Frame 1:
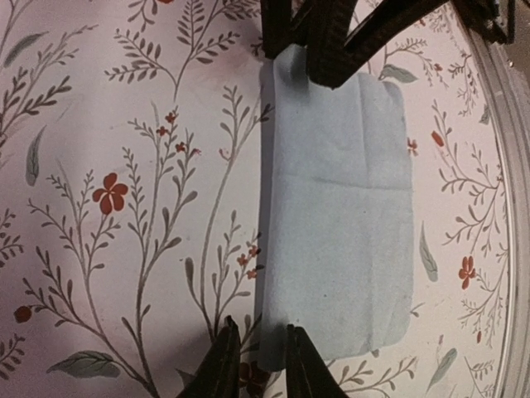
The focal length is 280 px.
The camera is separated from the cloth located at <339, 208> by 4.6 inches.
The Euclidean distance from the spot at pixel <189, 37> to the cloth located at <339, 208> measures 4.0 inches.
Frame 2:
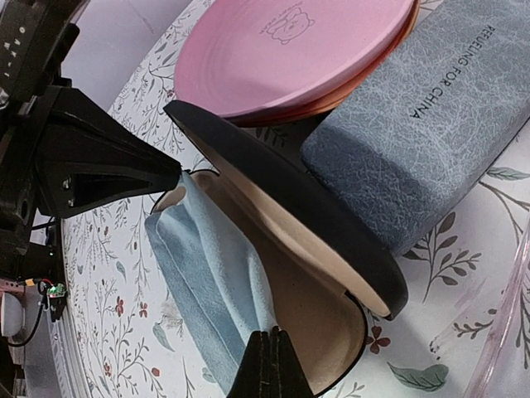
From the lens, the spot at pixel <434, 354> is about 3.7 inches away.
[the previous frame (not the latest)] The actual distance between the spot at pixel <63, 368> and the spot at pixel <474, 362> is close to 8.7 inches.
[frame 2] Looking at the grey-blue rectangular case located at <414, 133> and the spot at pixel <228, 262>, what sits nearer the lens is the grey-blue rectangular case located at <414, 133>.
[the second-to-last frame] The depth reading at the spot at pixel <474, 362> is 4.9 inches.
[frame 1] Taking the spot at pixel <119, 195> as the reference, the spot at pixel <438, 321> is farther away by 1.0 inches.
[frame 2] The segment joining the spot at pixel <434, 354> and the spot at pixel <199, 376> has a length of 5.7 inches.
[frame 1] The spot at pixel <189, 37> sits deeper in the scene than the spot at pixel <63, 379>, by 1.5 inches.
